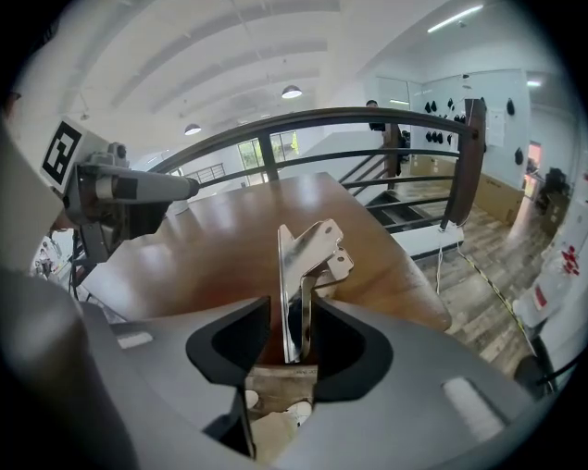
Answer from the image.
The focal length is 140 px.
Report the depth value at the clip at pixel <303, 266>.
Roughly 124 mm.
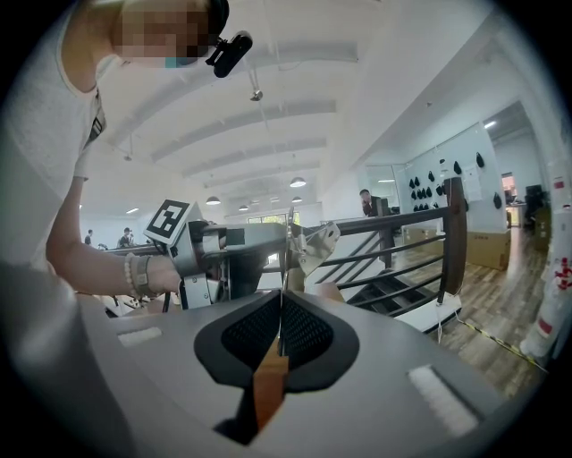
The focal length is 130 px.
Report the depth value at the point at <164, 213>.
Roughly 141 mm.
